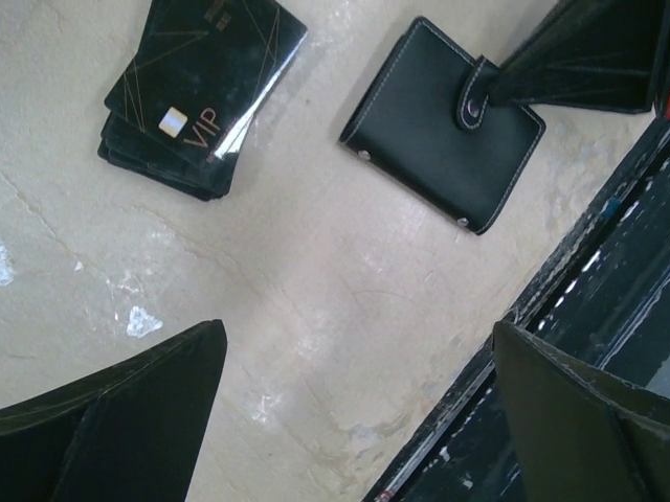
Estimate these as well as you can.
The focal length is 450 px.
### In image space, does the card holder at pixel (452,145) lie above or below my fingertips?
above

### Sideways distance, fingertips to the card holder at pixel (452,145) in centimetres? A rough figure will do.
5 cm right

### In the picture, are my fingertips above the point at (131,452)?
yes

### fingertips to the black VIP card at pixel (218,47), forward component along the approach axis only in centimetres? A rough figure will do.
13 cm

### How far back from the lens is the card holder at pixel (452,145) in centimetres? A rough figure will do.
26 cm

